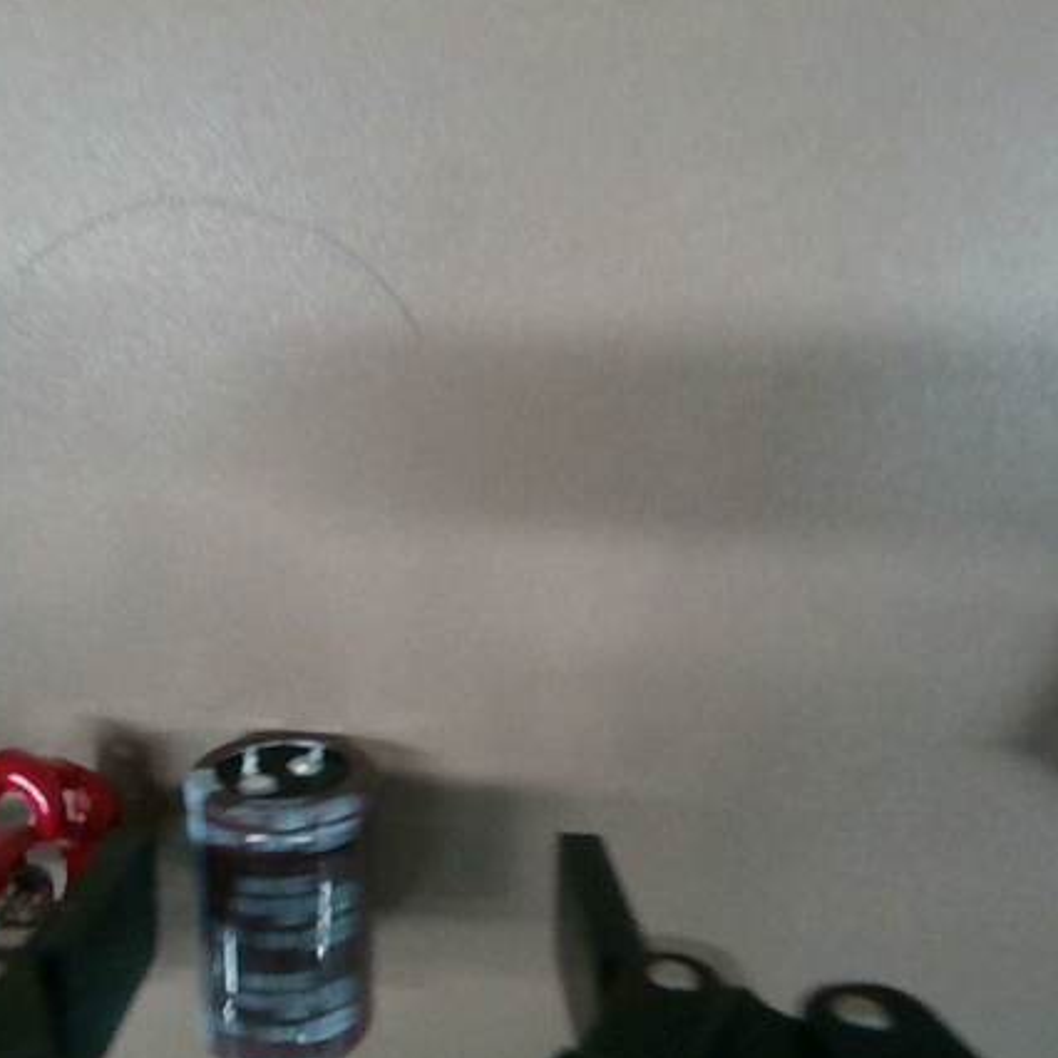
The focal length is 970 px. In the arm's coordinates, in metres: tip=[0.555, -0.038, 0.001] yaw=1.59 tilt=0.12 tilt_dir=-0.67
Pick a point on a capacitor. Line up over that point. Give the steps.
Capacitor: pixel (274, 800)
Spot straight below the gripper: (352, 908)
Gap right in the picture ≈ -0.009 m
Gap up in the picture ≈ 0.027 m
Picture right, in the arm's axes = (cos(yaw), sin(yaw)) = (cos(1.59), sin(1.59)) = (-0.019, 1.000)
Picture up, in the arm's axes = (-sin(yaw), cos(yaw)) = (-1.000, -0.019)
Move = gap right × picture right + gap up × picture up = -0.009 × (-0.019, 1.000) + 0.027 × (-1.000, -0.019) = (-0.027, -0.010) m
Target = tip + move = (0.555, -0.038) + (-0.027, -0.010) = (0.528, -0.048) m
Length of the move = √((-0.027)² + (-0.010)²) = 0.029 m
Lined up before moving (within 0.02 m)? 0.029 ≥ 0.02, so no
